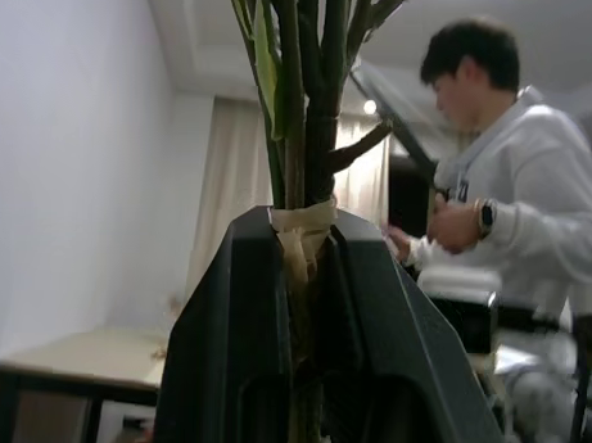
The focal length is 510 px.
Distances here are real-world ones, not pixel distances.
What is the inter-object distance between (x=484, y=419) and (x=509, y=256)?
1.020 meters

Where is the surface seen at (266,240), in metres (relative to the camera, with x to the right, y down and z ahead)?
(-0.005, 0.003, 0.078)

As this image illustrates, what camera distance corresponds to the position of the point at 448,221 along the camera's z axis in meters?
0.997

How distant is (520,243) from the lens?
39.21 inches

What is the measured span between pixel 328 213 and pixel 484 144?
118.3 centimetres

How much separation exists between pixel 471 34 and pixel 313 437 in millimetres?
1268

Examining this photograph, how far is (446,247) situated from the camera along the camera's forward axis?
100.6 centimetres

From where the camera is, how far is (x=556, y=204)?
3.397ft

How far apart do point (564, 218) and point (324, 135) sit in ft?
3.493

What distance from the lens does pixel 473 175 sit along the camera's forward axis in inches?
45.92

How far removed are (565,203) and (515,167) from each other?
118 millimetres

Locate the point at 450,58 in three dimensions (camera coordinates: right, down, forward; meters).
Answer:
(0.364, -0.388, 1.205)

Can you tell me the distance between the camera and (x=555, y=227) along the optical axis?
3.288 feet

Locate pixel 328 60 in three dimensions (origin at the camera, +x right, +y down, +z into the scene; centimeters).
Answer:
(0.5, -2.7, 8.3)

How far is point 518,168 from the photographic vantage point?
3.529ft

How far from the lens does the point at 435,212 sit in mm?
1051

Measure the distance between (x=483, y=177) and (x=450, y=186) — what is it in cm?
11.7

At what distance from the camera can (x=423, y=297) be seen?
2.88 inches
